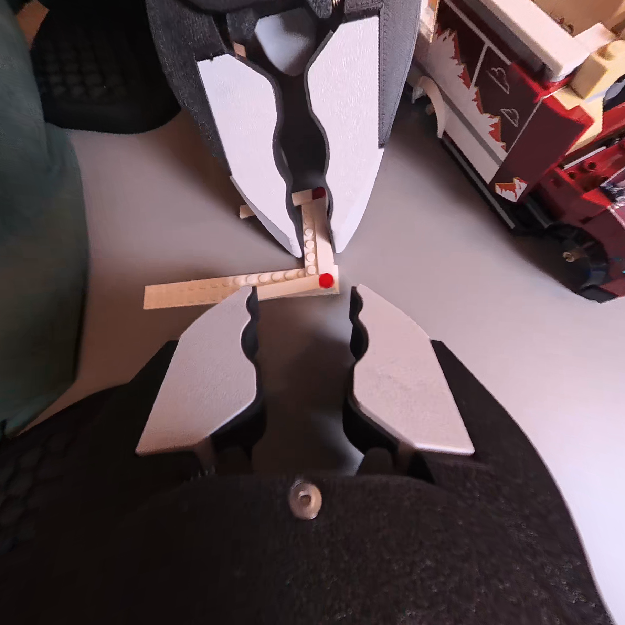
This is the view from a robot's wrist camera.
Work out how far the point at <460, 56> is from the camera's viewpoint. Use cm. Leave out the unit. 11.7
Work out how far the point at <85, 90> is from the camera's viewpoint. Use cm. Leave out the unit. 20.7
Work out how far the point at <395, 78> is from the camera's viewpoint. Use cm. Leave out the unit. 10.2
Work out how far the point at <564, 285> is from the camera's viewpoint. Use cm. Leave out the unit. 13.4
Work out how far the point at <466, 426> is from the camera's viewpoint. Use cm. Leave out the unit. 6.8
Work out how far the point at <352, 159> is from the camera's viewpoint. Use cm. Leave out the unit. 12.0
